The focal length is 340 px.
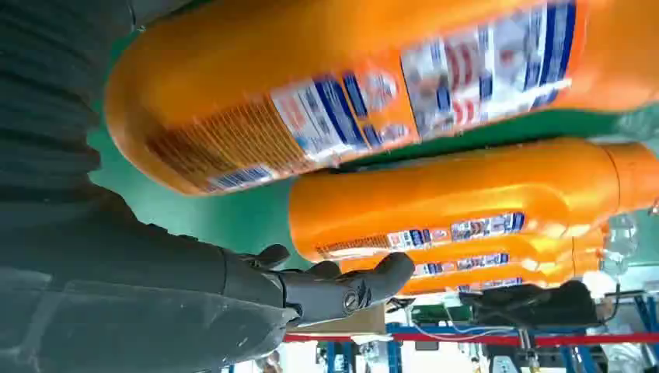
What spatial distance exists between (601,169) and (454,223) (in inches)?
4.02

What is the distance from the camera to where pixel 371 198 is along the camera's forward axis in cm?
25.7

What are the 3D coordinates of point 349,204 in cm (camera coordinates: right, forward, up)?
(1.5, 26.1, -1.2)

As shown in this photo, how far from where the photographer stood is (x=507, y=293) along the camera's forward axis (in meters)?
0.714

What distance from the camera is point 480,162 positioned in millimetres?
244

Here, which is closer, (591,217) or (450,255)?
(591,217)

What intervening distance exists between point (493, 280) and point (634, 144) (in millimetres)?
248

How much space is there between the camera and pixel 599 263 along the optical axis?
1.340 ft

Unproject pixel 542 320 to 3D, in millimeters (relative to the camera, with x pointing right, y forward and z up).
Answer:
(476, 745, -295)

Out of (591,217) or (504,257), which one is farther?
(504,257)

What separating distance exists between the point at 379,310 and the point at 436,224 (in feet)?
2.125

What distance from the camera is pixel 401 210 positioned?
251mm

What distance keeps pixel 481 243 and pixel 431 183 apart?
0.409ft

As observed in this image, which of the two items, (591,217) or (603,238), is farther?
(603,238)

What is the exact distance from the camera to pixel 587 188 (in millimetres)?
224

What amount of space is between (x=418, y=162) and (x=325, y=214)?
0.275ft

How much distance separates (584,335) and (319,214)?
7.883 feet

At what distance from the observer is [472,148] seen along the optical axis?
0.874 ft

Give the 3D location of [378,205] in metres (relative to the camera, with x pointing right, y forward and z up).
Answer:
(0.037, 0.255, -0.013)

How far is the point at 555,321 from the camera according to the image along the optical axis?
751 mm

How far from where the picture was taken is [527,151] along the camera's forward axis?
23.9 cm
